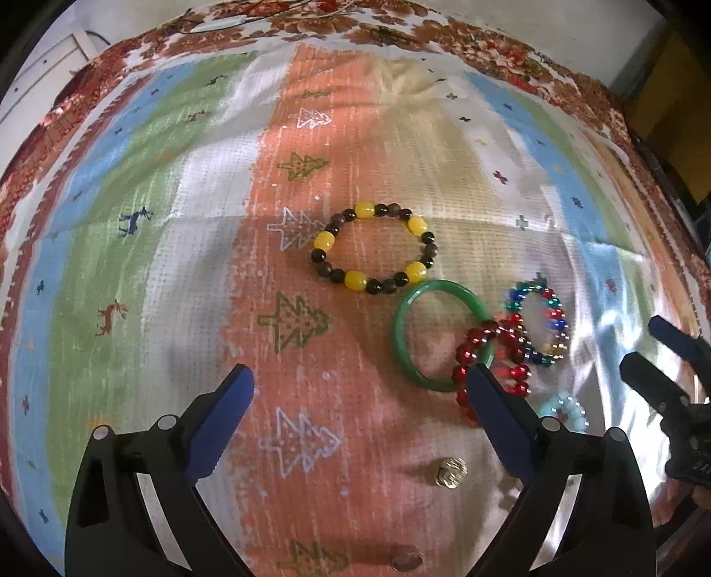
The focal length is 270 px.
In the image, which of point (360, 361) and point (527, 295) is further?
point (527, 295)

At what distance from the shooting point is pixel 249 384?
0.350 feet

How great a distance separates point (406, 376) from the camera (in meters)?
0.154

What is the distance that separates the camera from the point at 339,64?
0.973 ft

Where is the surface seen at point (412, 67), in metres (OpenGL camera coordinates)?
(0.086, 0.375, -0.332)

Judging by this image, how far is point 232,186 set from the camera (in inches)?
7.39

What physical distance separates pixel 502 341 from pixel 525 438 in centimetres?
12.1

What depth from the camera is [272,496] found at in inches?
4.42

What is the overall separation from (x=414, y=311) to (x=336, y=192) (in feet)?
0.350

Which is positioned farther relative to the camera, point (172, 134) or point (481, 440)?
point (172, 134)

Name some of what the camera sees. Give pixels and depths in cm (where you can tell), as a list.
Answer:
- red bead bracelet [493,360]
- yellow-and-dark bead bracelet [376,249]
- small ring [405,563]
- small gold ornament [451,473]: 13.1 cm
- striped cloth [133,275]: 14.6 cm
- pale blue bracelet [567,409]

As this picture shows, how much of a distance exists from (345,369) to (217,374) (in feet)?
0.242

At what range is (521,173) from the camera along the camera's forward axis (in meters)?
0.247

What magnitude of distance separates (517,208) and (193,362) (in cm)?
28.8

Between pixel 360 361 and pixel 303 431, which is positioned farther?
pixel 360 361

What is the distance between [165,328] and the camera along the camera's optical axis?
138 mm

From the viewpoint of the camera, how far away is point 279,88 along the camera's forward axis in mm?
254

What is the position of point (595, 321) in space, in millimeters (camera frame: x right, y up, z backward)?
(228, -28, -192)
